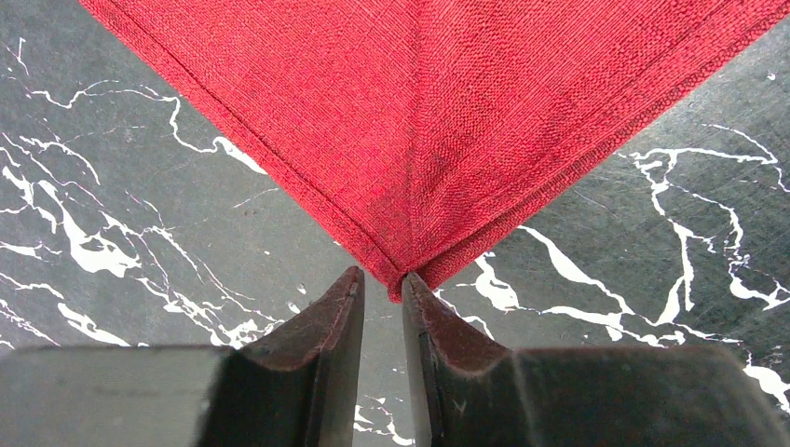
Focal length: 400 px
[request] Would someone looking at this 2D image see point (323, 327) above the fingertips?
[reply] No
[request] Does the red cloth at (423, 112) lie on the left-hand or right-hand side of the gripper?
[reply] Right
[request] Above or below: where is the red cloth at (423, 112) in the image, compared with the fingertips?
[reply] Above
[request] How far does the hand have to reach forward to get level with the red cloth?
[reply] Approximately 1.3 inches
